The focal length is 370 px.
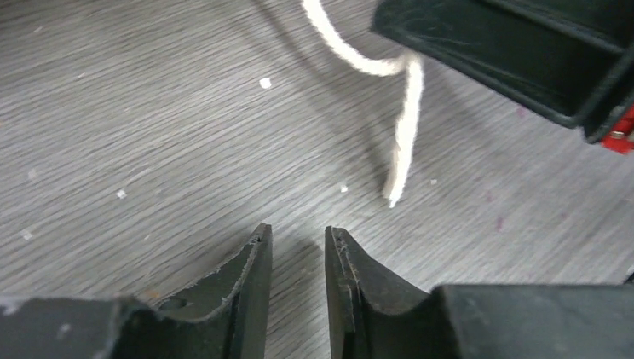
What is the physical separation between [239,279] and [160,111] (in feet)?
0.330

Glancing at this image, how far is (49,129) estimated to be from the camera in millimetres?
144

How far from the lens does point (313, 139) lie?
0.578 feet

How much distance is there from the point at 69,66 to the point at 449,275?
0.195m

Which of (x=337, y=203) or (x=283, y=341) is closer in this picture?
(x=283, y=341)

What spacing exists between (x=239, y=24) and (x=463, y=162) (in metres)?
0.135

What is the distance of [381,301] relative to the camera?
7.3cm

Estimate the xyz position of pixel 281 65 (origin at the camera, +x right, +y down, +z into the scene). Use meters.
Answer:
(-0.017, -0.056, 0.182)

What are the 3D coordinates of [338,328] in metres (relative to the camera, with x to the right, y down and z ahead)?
(0.006, 0.042, 0.102)

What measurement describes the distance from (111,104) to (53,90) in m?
0.022

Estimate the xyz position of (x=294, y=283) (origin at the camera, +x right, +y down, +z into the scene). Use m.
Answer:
(-0.010, 0.045, 0.156)

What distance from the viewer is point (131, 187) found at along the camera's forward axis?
0.483 ft

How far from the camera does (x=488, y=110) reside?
0.699 feet

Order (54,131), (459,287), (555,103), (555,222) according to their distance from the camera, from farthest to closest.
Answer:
(555,222)
(54,131)
(555,103)
(459,287)

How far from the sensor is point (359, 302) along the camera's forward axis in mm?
75

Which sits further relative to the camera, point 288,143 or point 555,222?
point 555,222

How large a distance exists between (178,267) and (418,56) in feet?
0.415

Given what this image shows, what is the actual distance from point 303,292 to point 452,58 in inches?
4.28

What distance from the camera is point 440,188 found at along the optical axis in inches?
7.47

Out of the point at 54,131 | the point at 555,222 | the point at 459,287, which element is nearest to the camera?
the point at 459,287

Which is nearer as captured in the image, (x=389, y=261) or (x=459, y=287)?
(x=459, y=287)

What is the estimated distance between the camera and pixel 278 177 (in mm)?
166

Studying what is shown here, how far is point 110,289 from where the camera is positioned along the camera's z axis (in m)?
0.136
